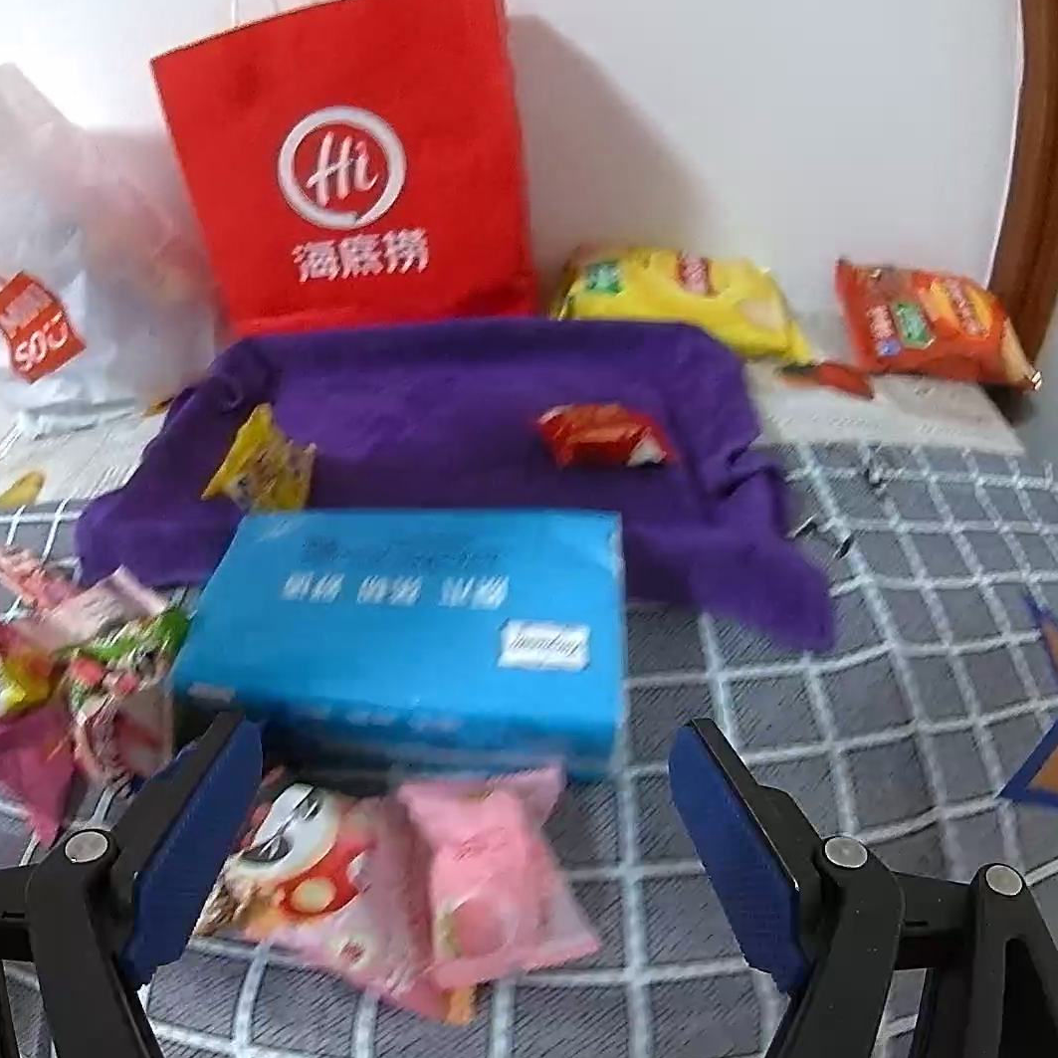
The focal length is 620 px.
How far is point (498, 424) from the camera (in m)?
0.358
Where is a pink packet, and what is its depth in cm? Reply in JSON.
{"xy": [505, 914], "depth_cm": 16.1}
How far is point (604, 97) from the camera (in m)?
0.355
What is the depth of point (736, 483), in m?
0.262
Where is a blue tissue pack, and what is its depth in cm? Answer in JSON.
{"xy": [416, 640], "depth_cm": 19.3}
